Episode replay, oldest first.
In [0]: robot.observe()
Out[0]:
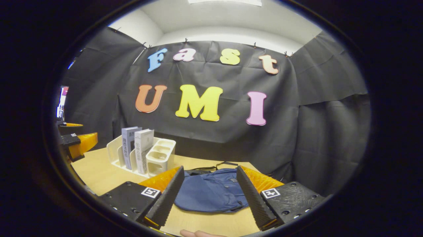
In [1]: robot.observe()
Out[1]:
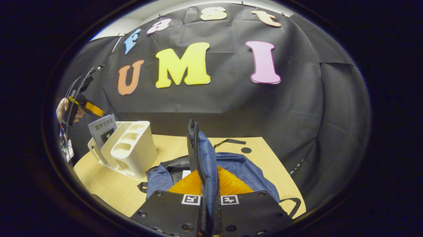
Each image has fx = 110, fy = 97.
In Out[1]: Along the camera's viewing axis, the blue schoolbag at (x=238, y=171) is 325 mm out.
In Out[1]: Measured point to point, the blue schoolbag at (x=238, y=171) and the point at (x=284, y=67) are 614 mm apart.
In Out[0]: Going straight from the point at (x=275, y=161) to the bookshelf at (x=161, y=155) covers 862 mm.
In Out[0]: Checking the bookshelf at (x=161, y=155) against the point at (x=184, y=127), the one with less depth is the bookshelf at (x=161, y=155).
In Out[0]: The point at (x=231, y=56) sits 834 mm from the camera.
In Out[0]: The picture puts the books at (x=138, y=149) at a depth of 381 mm.
